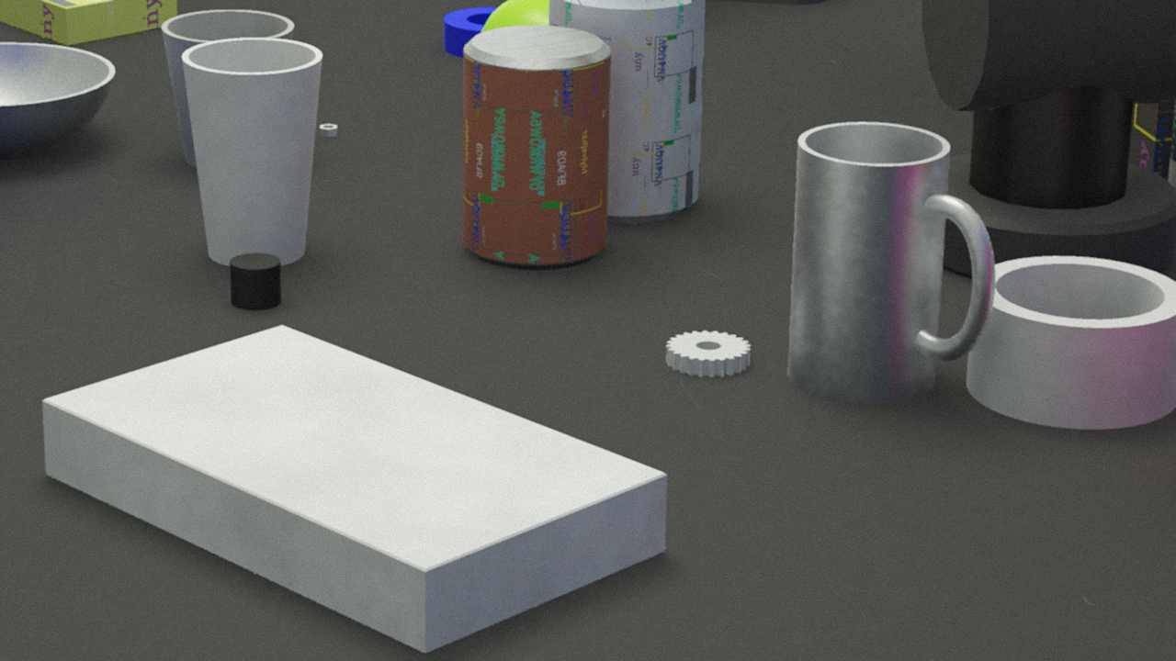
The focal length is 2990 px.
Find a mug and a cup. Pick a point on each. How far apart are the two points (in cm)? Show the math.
Mug: at (877, 263), depth ≈ 132.2 cm
Cup: at (254, 142), depth ≈ 147.4 cm
Gap across the image ≈ 30.0 cm
Depth gap = 147.4 − 132.2 = 15.2 cm
Straight-line distance = √(gap across the image² + depth gap²) = √(30.0² + 15.2²) = 33.6 cm
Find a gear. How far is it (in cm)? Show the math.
Position in the image: (707, 353)
Edge pixels: (666, 354), (749, 354)
Size in pixels = 749 − 666 = 83 px
Physical size ≈ 3.8 cm
Distance from the camera = focal length × physical size ÷ size in pixels = 2990 × 3.8 ÷ 83 = 136.9 cm
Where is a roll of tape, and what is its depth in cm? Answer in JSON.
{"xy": [1076, 352], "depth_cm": 131.1}
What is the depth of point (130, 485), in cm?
121.1
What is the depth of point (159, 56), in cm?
188.0
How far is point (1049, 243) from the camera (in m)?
1.48
